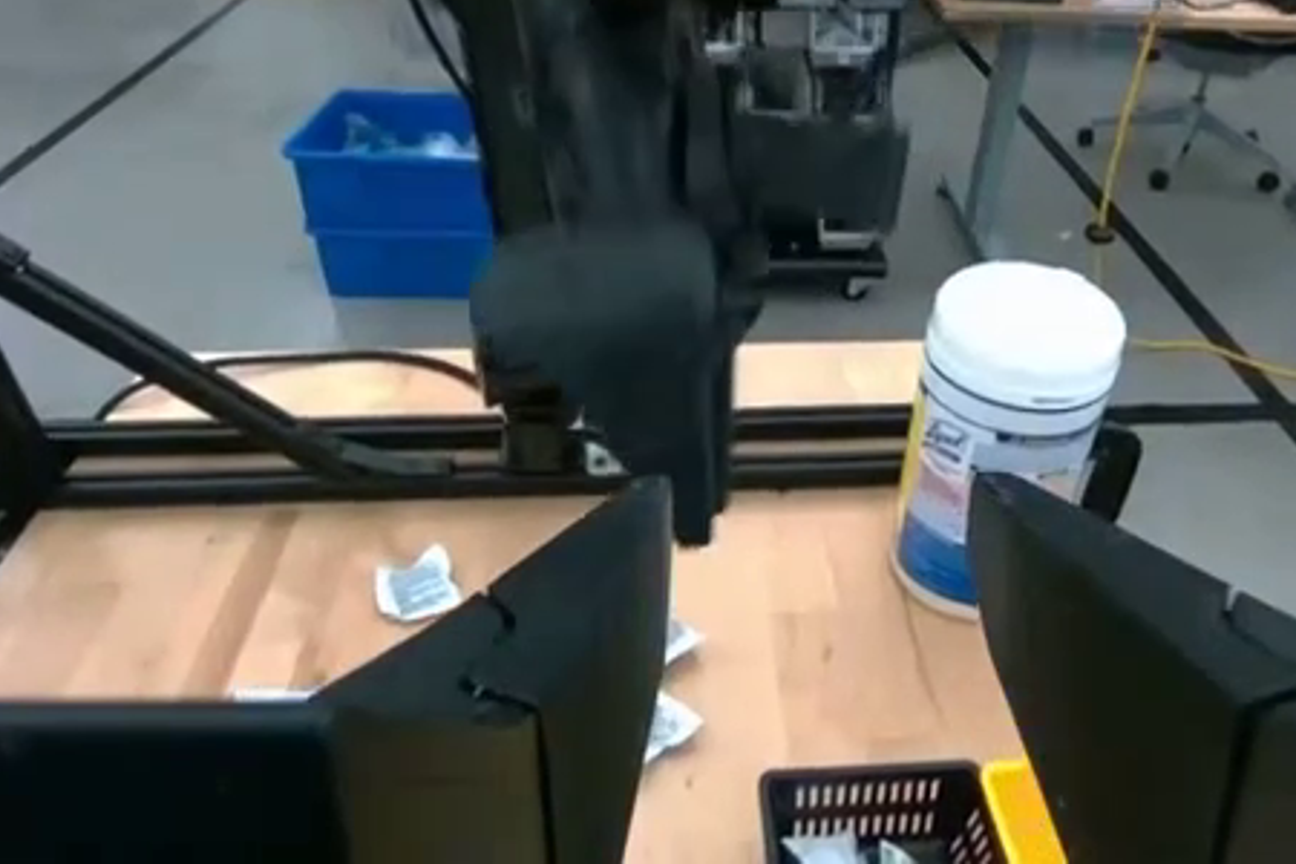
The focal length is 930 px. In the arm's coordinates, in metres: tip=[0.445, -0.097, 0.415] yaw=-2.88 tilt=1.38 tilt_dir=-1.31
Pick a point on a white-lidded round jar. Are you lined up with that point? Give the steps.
White-lidded round jar: pixel (1018, 430)
Going straight down, the gripper lands: below the image
Offset right in the image: about 0.156 m
Offset up in the image: about 0.336 m
Image right, in the arm's axes = (cos(yaw), sin(yaw)) = (cos(-2.88), sin(-2.88)) = (-0.966, -0.259)
Image up, in the arm's axes = (-sin(yaw), cos(yaw)) = (0.259, -0.966)
Move = offset right * image right + offset up * image up = 0.156 * (-0.966, -0.259) + 0.336 * (0.259, -0.966) = (-0.064, -0.365) m
Goal = tip + move = (0.445, -0.097) + (-0.064, -0.365) = (0.381, -0.462) m
Length of the move = sqrt((-0.064)^2 + (-0.365)^2) = 0.371 m
Lined up (within 0.02 m)? 0.371 >= 0.02, so no
